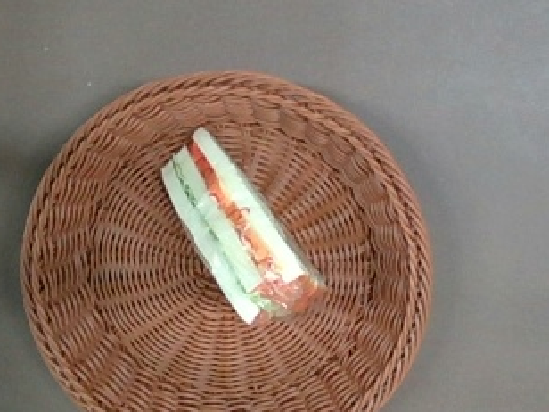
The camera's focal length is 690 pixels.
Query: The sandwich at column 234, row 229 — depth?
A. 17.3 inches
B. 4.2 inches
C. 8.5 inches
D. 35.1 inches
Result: A
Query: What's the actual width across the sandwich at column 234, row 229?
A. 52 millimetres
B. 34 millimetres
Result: A
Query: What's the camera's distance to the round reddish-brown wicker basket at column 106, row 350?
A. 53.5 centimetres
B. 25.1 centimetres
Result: A
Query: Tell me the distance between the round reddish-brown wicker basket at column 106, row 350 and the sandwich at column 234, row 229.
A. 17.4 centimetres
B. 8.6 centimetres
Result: A
